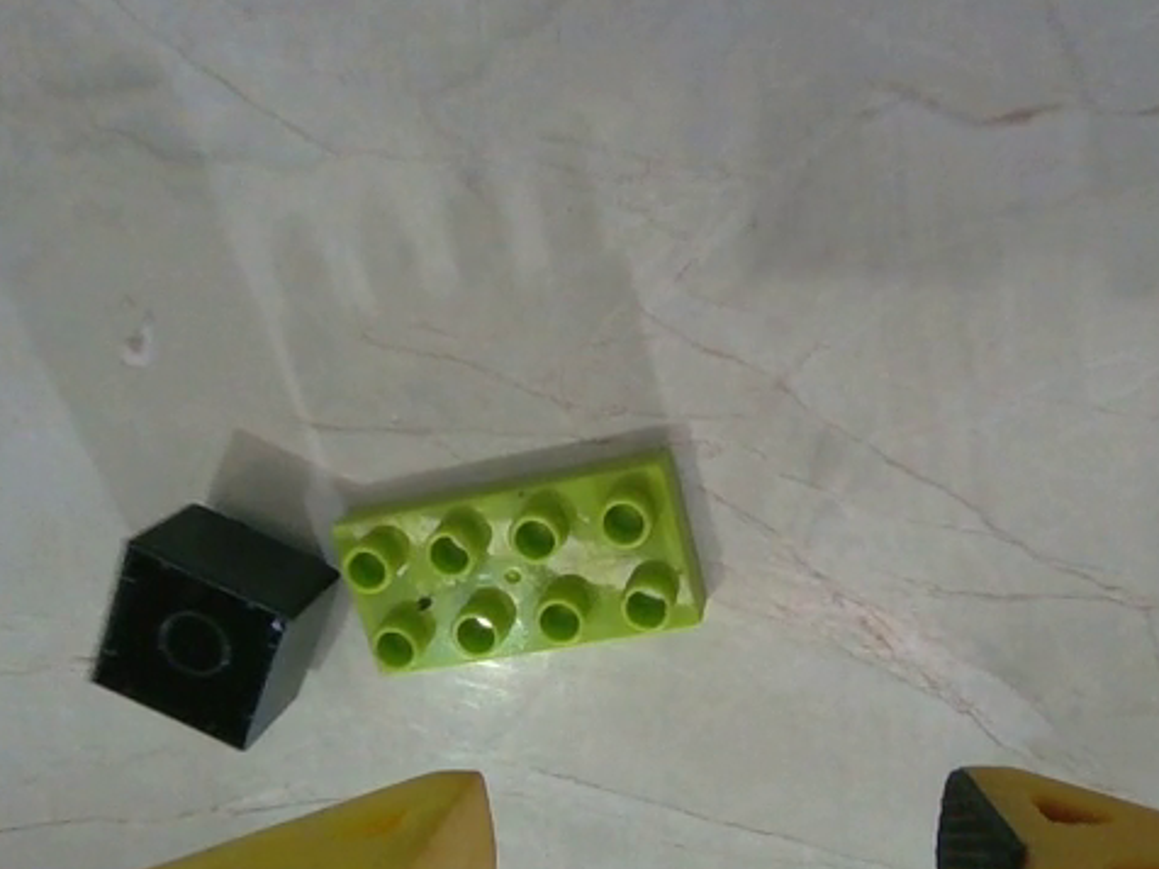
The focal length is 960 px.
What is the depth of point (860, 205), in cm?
15.6
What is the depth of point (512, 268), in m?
0.165
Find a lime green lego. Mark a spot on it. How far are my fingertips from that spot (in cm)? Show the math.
Where the fingertips would meet: pixel (717, 821), depth ≈ 9.3 cm
Lime green lego: pixel (527, 565), depth ≈ 17.2 cm
Ahead = object depth − fingertip depth = 17.2 − 9.3 = 7.9 cm
Right of the fingertips ≈ -3.3 cm
Down from the fingertips ≈ -1.6 cm
Distance = √(ahead² + right² + down²) = √(7.9² + (-3.3)² + (-1.6)²) = 8.7 cm
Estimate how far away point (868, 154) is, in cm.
15.4
